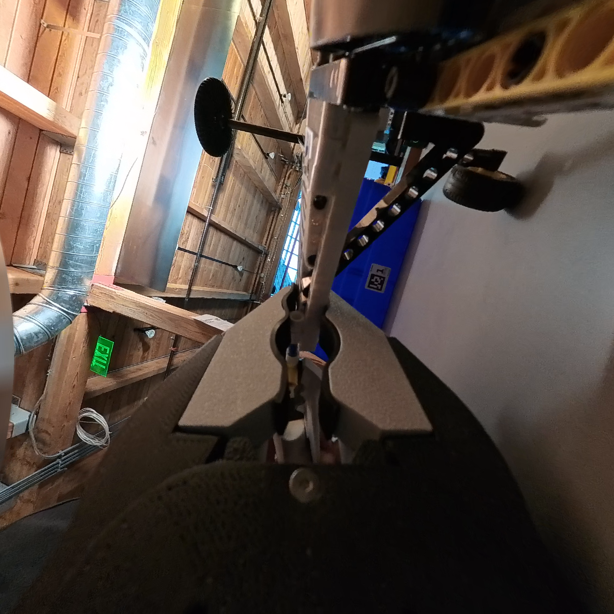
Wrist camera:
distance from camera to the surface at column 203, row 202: 402.9 cm.
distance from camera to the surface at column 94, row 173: 179.6 cm.
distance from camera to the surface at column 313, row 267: 9.8 cm.
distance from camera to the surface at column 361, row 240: 11.6 cm.
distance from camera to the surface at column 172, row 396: 7.1 cm.
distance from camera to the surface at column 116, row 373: 342.3 cm.
